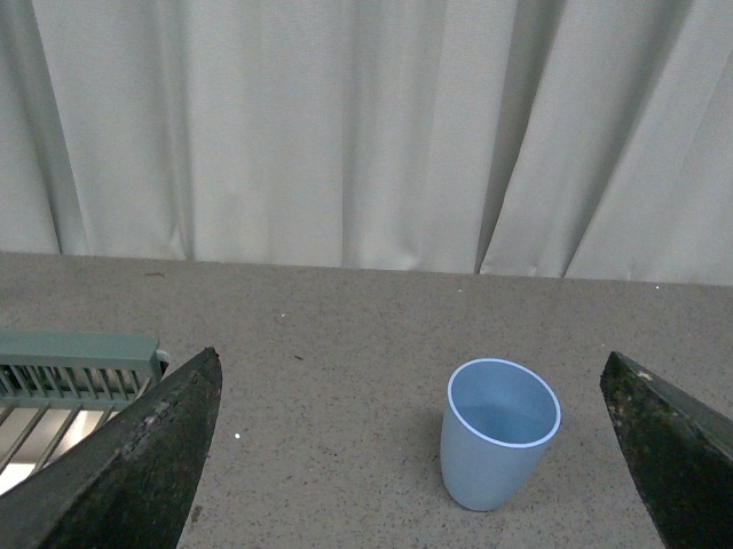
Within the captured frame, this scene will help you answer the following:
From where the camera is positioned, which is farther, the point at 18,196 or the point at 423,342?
the point at 18,196

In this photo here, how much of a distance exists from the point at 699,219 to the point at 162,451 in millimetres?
725

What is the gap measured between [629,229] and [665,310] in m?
0.120

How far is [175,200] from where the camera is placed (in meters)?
0.605

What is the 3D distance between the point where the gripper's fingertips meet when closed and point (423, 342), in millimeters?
427

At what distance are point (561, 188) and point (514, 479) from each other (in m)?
0.400

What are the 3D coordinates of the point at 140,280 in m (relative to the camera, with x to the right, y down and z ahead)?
(-0.294, -0.001, 0.593)

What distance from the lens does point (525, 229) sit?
0.606 m

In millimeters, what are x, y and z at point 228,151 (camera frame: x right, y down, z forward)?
(-167, -158, 554)

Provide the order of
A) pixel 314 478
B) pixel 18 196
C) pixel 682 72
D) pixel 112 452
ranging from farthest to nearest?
pixel 18 196 > pixel 682 72 > pixel 314 478 > pixel 112 452

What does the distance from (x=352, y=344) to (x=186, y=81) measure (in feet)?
1.146

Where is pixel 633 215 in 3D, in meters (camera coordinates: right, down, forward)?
(0.350, -0.086, 0.593)

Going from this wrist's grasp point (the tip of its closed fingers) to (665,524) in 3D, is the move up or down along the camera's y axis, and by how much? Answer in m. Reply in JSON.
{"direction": "down", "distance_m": 0.025}

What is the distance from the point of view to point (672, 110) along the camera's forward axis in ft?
1.688

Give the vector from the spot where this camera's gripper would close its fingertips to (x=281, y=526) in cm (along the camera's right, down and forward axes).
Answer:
(-7.4, 16.5, 23.8)

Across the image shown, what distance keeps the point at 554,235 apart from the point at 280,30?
0.430 metres

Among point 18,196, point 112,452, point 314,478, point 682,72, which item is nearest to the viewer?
point 112,452

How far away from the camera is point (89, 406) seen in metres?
0.474

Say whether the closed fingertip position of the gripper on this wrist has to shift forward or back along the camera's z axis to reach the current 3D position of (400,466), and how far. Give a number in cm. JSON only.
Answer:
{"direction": "forward", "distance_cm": 28.7}

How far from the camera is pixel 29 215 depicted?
602mm

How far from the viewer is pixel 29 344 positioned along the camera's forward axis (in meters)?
0.461

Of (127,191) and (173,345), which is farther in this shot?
(127,191)

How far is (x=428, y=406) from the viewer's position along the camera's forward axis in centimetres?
44.5

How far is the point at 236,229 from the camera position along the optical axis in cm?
61.5

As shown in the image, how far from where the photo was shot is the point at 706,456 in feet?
0.237

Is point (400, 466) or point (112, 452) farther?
point (400, 466)

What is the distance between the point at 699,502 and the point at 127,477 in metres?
0.089
